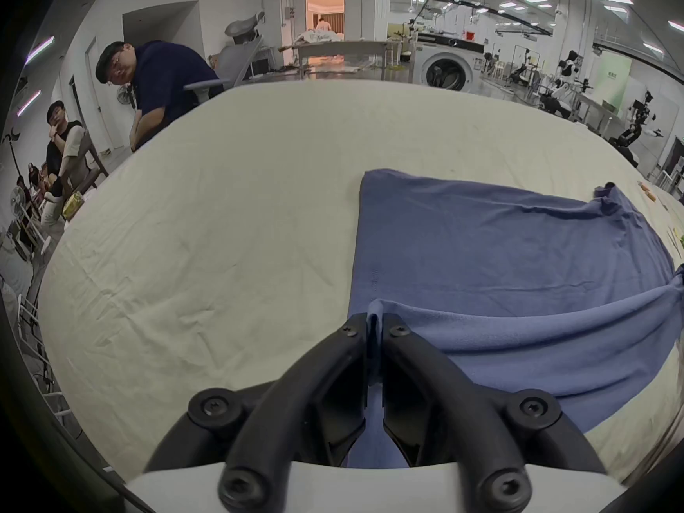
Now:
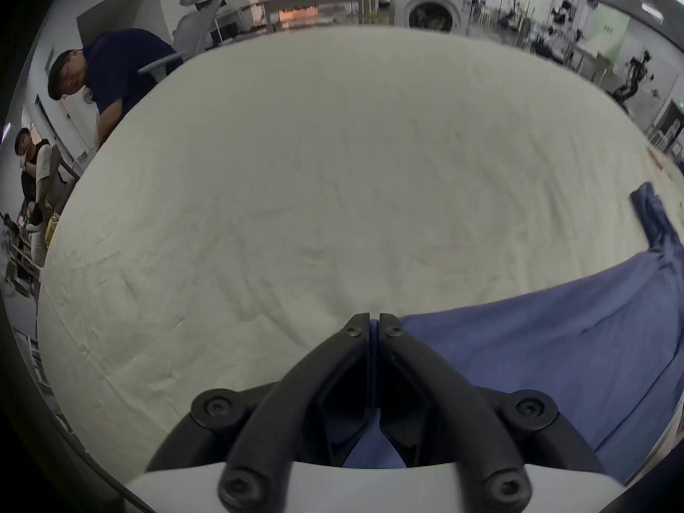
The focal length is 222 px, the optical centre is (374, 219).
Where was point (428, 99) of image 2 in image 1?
[431, 145]
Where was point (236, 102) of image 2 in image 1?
[277, 132]
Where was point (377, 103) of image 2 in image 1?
[392, 146]
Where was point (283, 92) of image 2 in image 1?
[318, 130]
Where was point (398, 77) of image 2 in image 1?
[409, 127]
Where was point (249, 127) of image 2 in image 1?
[291, 153]
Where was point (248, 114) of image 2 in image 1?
[289, 143]
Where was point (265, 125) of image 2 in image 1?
[305, 153]
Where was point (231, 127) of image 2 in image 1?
[275, 151]
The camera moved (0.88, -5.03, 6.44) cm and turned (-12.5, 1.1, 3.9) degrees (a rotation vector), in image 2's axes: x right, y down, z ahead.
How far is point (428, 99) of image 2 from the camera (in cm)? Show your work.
In image 1: (431, 145)
Lens distortion: too large to triangulate
Depth ≈ 27.2 cm
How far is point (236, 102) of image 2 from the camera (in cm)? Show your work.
In image 1: (277, 132)
Lens distortion: too large to triangulate
Depth ≈ 27.8 cm
